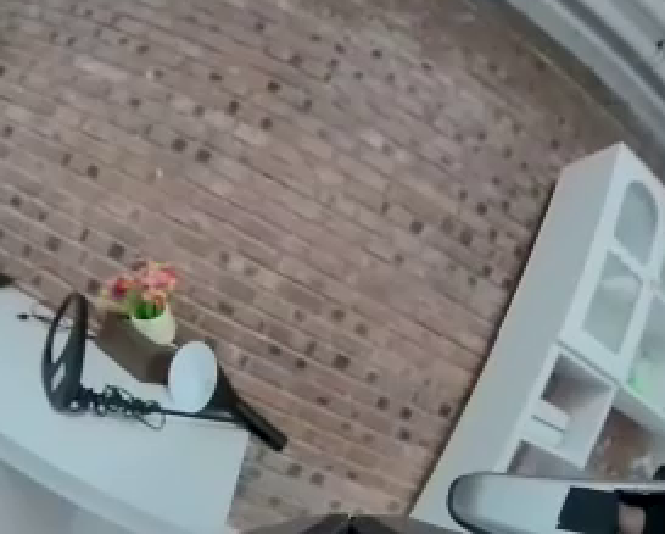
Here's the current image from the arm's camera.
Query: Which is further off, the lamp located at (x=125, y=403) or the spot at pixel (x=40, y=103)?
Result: The more distant is the spot at pixel (x=40, y=103).
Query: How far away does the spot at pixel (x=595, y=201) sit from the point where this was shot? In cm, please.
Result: 94.0 centimeters, roughly.
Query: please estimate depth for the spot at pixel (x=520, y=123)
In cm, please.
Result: I'd estimate 124.5 centimeters.
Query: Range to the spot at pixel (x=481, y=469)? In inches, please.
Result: The depth is 31.7 inches.
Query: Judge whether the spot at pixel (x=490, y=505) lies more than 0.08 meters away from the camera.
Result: yes
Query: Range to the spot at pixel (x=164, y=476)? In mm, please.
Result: The camera is 426 millimeters from the spot at pixel (x=164, y=476).
